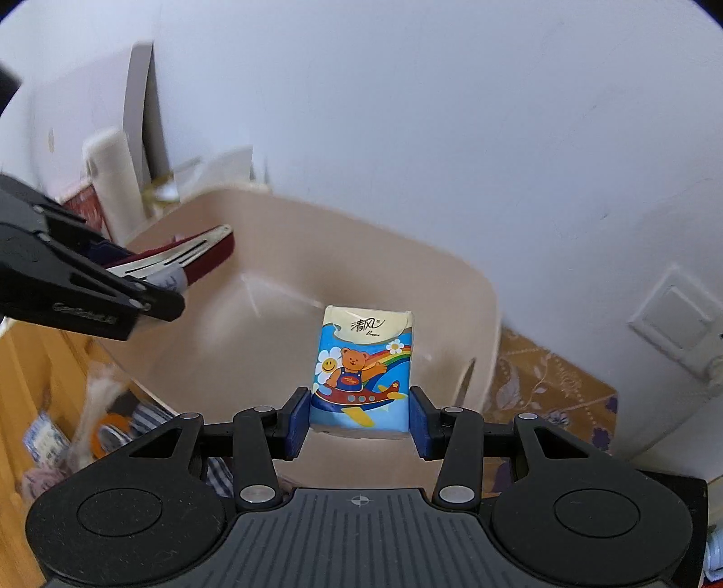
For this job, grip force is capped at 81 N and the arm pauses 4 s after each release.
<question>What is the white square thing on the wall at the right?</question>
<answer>A wall switch plate</answer>
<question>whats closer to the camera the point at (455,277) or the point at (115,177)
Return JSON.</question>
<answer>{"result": "point at (455,277)"}</answer>
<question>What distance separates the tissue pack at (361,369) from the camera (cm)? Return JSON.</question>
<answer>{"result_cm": 12.8}</answer>
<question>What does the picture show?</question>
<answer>A black gripper holds a small cartoon-printed pack in front of a pale open container, with another robot arm at the left and clutter around.</answer>
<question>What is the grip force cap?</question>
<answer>The grip force is capped at 81 N.</answer>
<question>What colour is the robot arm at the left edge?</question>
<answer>The robot arm at the left edge is black.</answer>
